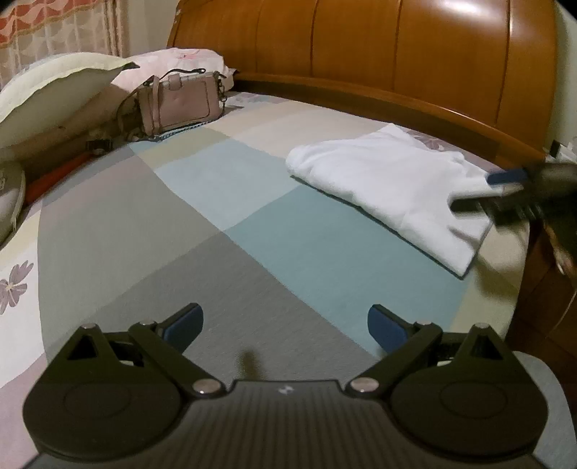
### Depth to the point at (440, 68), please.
Approximately 41.5 cm.

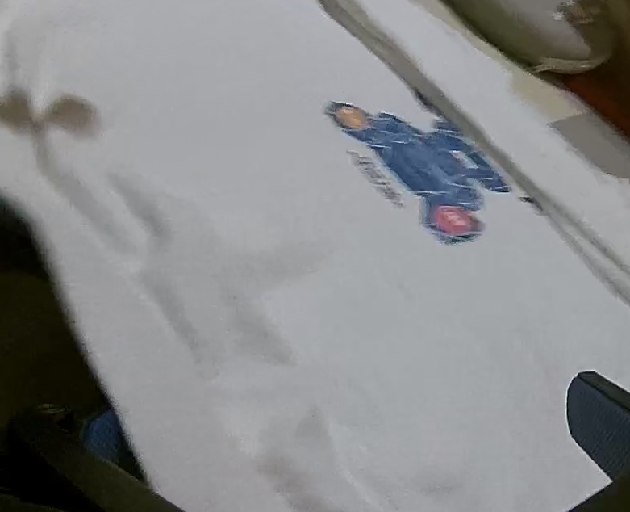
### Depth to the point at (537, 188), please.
Approximately 37.6 cm.

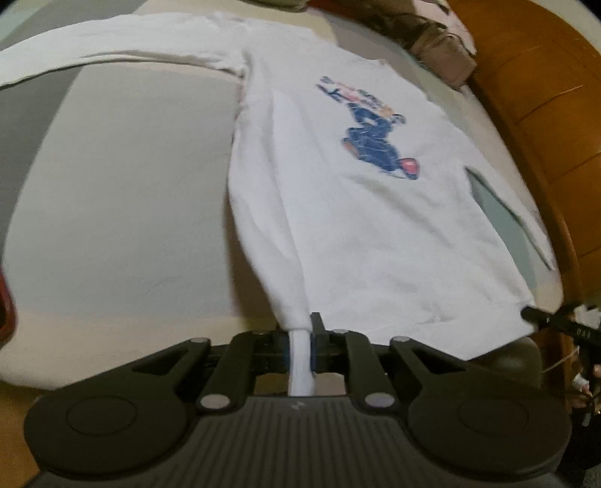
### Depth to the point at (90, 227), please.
Approximately 13.7 cm.

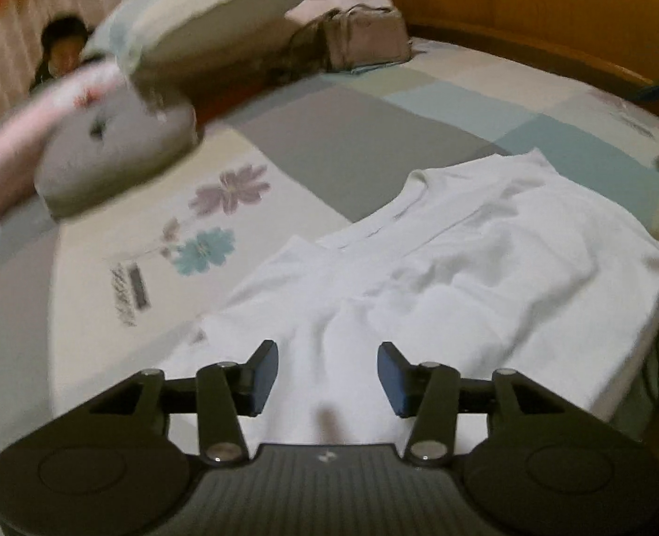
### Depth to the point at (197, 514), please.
Approximately 4.2 cm.

